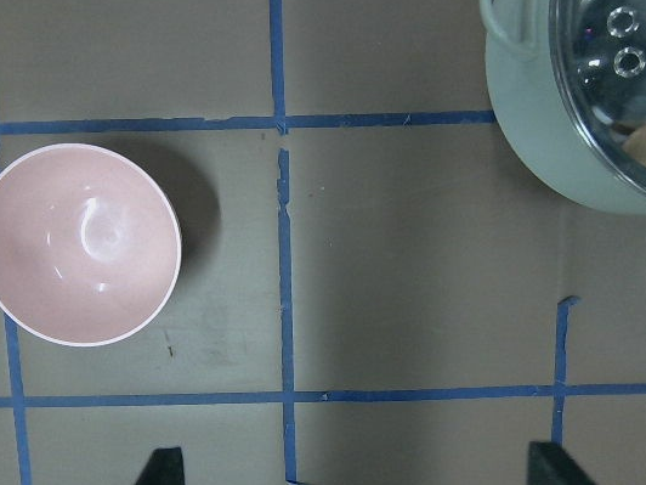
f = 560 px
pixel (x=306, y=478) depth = 50 cm.
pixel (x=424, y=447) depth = 50 cm.
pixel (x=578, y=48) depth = 42 cm.
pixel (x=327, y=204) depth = 47 cm.
